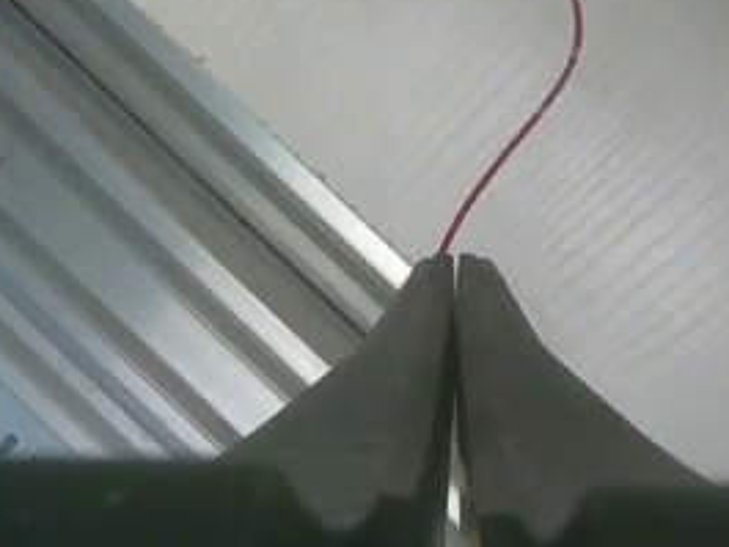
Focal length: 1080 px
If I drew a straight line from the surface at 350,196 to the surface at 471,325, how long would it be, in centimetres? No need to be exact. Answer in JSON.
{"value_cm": 17}
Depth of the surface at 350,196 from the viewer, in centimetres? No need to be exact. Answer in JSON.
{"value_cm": 28}
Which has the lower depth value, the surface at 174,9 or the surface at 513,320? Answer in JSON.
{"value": "surface at 513,320"}
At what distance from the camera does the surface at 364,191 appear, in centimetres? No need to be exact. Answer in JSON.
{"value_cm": 28}
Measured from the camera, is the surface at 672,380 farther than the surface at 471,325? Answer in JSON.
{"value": true}
